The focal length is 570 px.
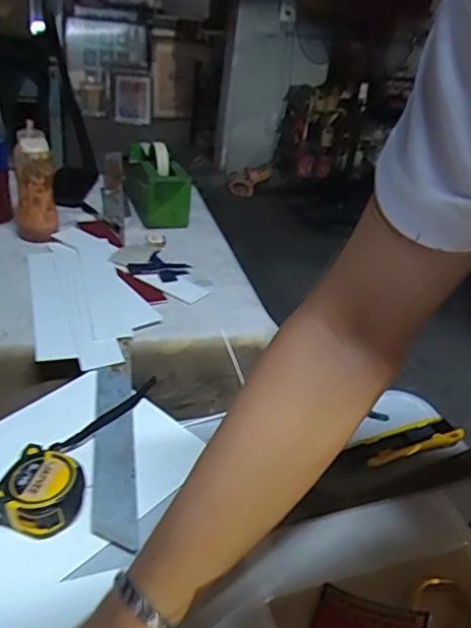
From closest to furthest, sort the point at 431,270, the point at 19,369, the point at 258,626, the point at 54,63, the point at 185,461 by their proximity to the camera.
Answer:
1. the point at 431,270
2. the point at 258,626
3. the point at 185,461
4. the point at 19,369
5. the point at 54,63

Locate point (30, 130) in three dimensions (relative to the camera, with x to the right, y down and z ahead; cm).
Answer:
(-29.5, -26.3, 82.3)

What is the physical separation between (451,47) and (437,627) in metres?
0.392

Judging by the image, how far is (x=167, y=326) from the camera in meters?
0.737

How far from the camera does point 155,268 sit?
841 millimetres

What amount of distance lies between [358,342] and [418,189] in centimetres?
10.1

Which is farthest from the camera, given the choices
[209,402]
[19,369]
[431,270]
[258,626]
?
[209,402]

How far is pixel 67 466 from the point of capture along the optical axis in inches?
18.76

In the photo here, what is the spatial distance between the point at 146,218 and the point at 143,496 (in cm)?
56.8

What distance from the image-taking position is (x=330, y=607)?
434 mm

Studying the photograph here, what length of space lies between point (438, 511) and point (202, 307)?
1.329 feet

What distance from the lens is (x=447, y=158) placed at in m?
0.274

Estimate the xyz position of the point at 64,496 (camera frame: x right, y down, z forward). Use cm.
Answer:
(-13.9, 14.8, 45.6)

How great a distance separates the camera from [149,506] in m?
0.500

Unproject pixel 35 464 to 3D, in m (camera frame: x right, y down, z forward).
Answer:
(-0.171, 0.129, 0.479)

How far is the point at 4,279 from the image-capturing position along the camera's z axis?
2.683ft

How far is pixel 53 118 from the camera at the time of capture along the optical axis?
7.818ft

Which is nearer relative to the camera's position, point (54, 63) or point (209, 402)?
point (209, 402)

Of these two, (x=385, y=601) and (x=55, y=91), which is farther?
(x=55, y=91)

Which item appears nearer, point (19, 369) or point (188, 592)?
point (188, 592)

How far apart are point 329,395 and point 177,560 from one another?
135 mm

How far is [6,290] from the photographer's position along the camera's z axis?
2.608 feet

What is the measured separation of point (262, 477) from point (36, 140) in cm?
66.4
